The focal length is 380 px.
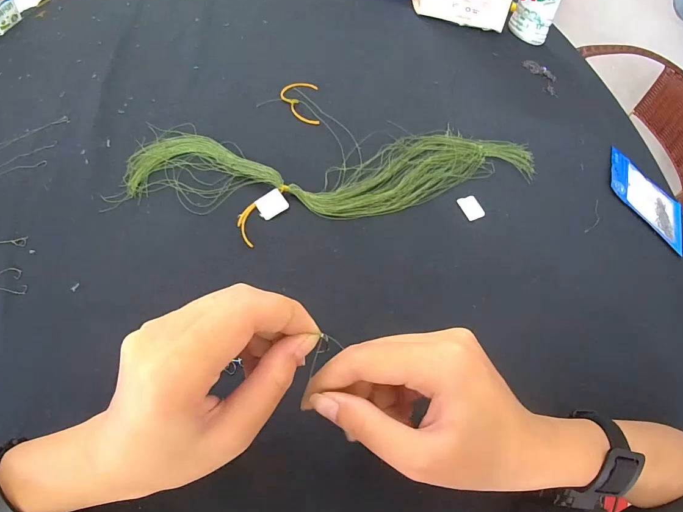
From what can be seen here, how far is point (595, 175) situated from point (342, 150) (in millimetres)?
283

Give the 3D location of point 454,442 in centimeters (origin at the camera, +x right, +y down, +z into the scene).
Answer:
(4.7, 7.4, 13.2)

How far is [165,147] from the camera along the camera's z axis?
28.6 centimetres

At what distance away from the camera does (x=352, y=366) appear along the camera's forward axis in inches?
6.16

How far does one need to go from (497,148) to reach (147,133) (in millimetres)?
324

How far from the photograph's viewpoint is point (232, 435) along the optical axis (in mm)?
132

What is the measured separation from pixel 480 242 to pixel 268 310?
203 millimetres

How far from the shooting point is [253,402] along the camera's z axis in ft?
0.446

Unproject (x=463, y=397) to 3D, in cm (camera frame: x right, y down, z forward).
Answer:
(4.9, 5.6, 13.6)

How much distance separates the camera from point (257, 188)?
275 mm

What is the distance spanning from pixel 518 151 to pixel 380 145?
0.142 meters

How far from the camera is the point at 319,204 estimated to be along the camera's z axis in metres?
0.273

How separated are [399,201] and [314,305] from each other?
0.353ft

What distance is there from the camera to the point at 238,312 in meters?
0.124

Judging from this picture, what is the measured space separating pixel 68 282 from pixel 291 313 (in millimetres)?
194

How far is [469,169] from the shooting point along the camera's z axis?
0.313m

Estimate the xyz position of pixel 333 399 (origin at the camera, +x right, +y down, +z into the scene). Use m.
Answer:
(-0.003, 0.063, 0.156)

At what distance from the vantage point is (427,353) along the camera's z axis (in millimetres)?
147
